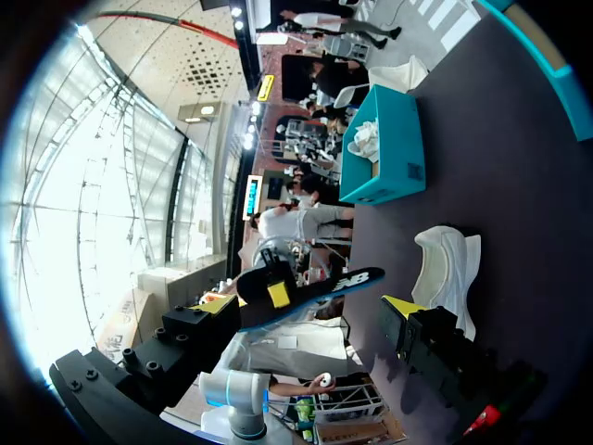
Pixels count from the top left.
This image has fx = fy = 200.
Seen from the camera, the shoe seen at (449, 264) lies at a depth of 9.4 in.
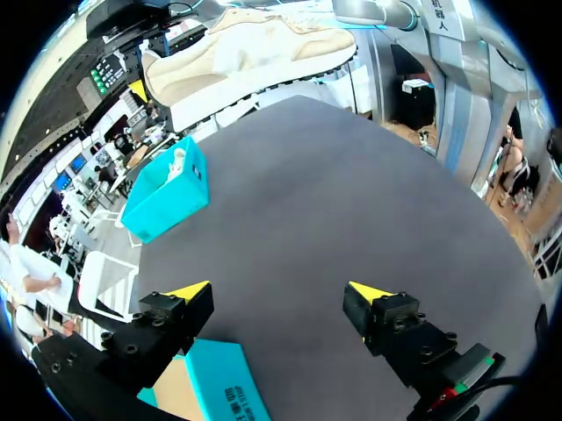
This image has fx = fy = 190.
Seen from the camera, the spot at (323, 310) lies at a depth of 10.8 in.
